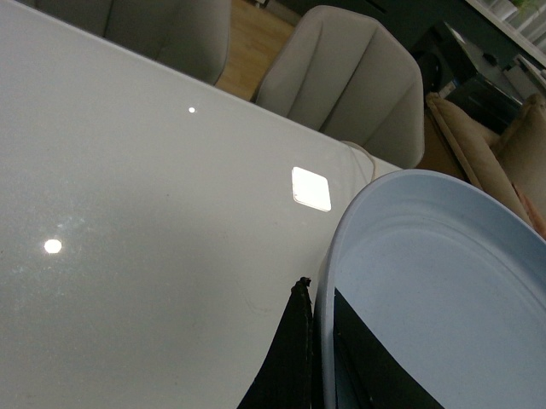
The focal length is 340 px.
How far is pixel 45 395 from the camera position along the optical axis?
10.53 inches

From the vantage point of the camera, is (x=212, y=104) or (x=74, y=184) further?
(x=212, y=104)

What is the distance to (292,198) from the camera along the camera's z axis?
1.805 ft

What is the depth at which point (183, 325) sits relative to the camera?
1.156ft

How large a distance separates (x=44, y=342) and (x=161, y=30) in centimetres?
61.1

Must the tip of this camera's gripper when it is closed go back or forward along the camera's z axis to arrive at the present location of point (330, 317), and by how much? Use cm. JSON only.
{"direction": "back", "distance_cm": 2.2}

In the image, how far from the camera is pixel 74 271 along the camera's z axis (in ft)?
1.071

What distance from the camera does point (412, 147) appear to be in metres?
0.869

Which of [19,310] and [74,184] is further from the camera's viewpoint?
[74,184]

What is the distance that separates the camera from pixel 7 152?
36.0cm

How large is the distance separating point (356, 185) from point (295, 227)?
0.211 m

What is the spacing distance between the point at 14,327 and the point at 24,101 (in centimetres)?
27.5

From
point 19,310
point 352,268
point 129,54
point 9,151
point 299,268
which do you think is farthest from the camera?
point 129,54

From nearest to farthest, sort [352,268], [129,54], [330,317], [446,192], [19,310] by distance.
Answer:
[330,317] < [352,268] < [446,192] < [19,310] < [129,54]

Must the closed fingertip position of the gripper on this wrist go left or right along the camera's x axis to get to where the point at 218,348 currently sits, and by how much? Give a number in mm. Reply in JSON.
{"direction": "left", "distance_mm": 67}

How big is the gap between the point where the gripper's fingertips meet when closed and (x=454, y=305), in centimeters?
9.3

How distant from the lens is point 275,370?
0.065m

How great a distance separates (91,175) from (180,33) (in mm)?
406

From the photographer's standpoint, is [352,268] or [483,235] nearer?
[352,268]

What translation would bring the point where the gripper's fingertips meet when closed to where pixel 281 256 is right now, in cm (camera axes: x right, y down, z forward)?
(0.2, 4.4, 37.2)

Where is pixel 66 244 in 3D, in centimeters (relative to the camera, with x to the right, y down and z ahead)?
(-20.6, 3.6, 33.6)

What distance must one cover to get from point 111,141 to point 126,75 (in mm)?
145

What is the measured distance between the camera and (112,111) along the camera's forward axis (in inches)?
18.37

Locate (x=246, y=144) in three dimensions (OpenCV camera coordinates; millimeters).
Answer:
(-46, -108, 571)

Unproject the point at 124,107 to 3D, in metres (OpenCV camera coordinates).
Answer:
(-0.213, -0.144, 0.482)

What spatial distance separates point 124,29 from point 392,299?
30.02 inches

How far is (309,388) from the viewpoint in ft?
0.203
